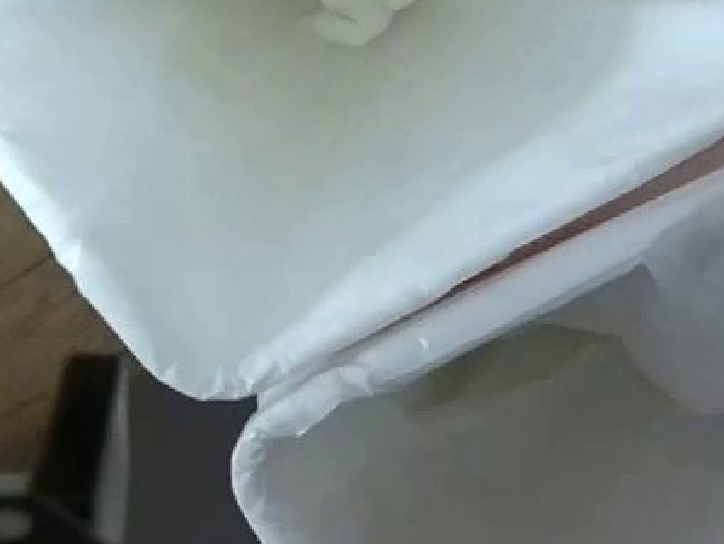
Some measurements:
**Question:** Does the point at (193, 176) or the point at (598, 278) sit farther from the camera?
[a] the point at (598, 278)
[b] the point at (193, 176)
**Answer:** [b]

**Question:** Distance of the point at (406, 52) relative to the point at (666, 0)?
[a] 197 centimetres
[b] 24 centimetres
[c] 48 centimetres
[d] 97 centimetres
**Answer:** [b]

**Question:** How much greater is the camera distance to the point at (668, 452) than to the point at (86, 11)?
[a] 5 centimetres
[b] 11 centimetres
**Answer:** [b]

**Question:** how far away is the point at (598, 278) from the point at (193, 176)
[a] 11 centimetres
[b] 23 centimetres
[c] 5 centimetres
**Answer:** [b]

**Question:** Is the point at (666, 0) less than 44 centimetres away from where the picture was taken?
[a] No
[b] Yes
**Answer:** [a]

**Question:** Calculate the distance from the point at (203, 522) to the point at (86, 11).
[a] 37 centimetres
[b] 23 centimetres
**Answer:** [a]

